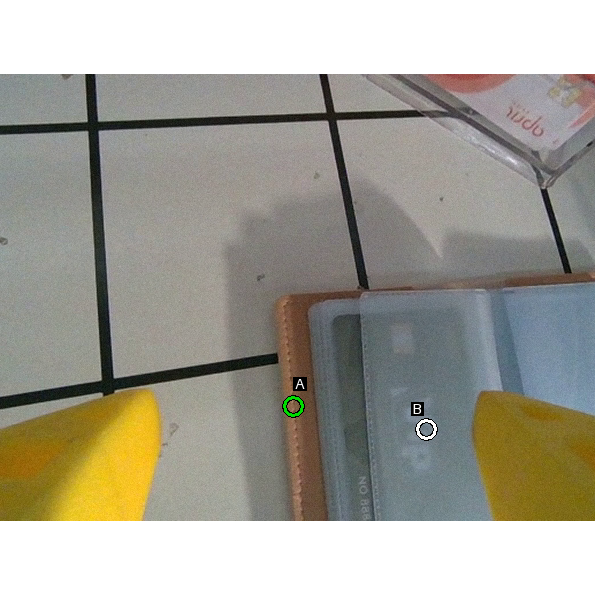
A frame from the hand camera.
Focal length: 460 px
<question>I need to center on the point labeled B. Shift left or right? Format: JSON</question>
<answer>{"value": "right"}</answer>
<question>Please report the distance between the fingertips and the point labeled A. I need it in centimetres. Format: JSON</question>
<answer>{"value_cm": 7.2}</answer>
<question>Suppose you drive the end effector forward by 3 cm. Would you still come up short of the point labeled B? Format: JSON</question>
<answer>{"value": true}</answer>
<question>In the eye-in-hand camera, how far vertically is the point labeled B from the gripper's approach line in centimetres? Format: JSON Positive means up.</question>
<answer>{"up_cm": -6.1}</answer>
